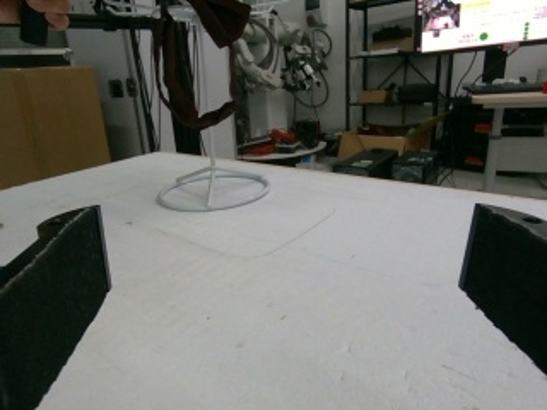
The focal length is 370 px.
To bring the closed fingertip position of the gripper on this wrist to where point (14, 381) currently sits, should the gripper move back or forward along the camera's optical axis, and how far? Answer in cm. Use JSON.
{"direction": "back", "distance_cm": 5.9}

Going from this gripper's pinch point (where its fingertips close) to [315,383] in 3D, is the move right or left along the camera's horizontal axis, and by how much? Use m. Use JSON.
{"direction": "right", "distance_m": 0.019}

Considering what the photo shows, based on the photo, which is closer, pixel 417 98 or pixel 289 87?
pixel 417 98

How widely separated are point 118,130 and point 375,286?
2.298 meters

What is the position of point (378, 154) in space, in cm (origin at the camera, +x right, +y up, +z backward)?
(51.0, 24.7, -186.3)

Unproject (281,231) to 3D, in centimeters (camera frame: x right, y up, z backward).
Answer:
(0.6, -2.4, -33.5)

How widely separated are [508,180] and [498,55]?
1020mm

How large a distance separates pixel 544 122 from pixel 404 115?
3.432 ft

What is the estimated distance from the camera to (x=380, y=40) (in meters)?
2.968

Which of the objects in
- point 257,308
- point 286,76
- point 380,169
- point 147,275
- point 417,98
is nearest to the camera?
point 257,308

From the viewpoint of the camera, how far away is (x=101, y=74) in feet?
7.037

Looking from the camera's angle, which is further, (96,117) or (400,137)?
(400,137)

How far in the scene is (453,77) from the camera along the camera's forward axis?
9.361 feet

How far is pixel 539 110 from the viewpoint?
2212 millimetres

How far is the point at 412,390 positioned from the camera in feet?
0.548

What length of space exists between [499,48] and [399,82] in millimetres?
1699

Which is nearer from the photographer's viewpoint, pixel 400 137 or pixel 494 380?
pixel 494 380

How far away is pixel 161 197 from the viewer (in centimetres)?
44.0

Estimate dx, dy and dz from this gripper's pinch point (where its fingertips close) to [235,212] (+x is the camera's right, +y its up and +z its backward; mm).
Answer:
(-40, -2, -273)

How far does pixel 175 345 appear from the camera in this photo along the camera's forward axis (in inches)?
7.81

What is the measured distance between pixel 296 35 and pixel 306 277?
3.188m

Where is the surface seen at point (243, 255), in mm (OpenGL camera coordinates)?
(-24, -40, -294)

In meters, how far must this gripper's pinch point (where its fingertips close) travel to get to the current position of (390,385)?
0.107

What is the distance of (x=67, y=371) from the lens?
0.183m

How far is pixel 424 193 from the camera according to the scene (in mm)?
405

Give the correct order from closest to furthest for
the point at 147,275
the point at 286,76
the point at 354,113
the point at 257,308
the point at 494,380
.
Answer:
the point at 494,380, the point at 257,308, the point at 147,275, the point at 286,76, the point at 354,113

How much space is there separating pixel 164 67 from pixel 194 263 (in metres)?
0.186
